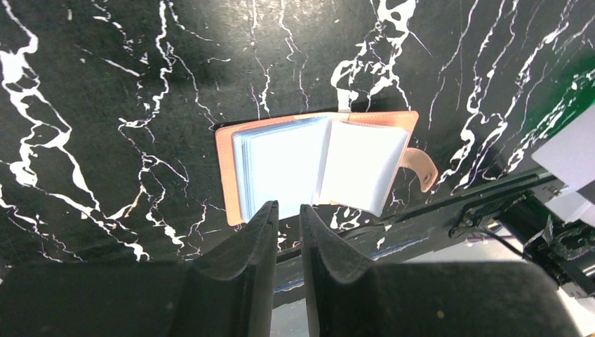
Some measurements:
Distance of the spot at pixel x=136, y=128 from the lens? (Unit: inches)

7.5 in

Distance of the spot at pixel x=186, y=195 from the lens? (Unit: inches)

9.6 in

Distance of the spot at pixel x=340, y=46 from the lens? (Unit: inches)

7.9 in

